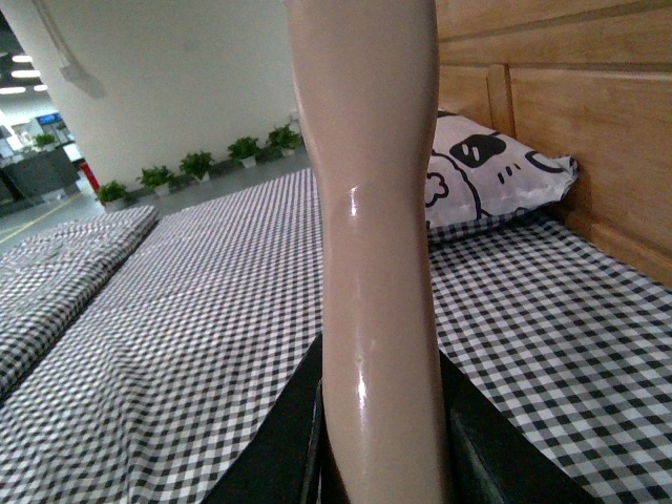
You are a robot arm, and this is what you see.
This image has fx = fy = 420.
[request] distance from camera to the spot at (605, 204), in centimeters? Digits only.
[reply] 60.9
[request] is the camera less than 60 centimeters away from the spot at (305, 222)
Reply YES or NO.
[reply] NO
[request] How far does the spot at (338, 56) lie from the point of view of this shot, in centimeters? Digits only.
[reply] 10.3
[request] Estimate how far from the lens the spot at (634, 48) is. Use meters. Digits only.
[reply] 0.471
